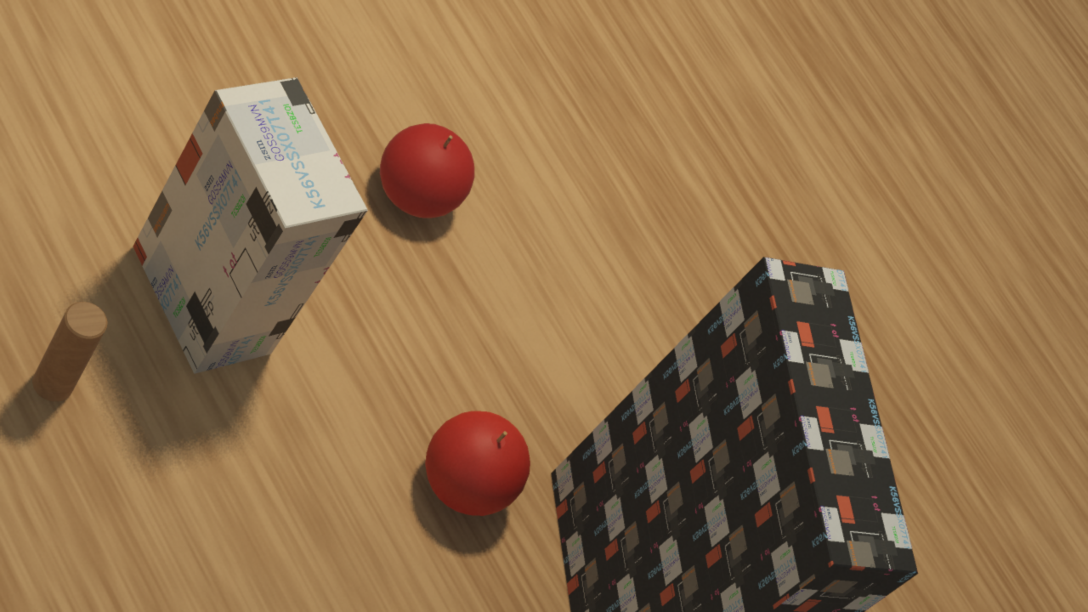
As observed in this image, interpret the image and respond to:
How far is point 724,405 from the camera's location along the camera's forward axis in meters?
1.099

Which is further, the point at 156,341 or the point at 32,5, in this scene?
the point at 32,5

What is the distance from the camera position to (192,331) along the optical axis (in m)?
1.189

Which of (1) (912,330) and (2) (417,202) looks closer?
(2) (417,202)

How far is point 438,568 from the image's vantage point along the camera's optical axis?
120.5 centimetres

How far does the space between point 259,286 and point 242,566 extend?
168mm

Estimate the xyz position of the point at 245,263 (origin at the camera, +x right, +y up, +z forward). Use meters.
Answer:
(-0.174, 0.025, 1.119)

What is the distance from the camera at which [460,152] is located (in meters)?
1.318

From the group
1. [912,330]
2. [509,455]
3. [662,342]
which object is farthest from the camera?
[912,330]

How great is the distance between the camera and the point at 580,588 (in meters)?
1.223

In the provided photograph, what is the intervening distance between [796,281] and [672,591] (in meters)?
0.196

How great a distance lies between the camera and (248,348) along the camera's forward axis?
120.5 centimetres

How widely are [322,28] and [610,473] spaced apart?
417mm

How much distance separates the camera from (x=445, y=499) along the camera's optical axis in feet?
3.960

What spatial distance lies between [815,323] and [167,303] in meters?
0.411

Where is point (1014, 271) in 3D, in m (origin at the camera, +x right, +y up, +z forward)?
(0.395, 0.029, 1.615)

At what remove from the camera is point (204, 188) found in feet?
3.736
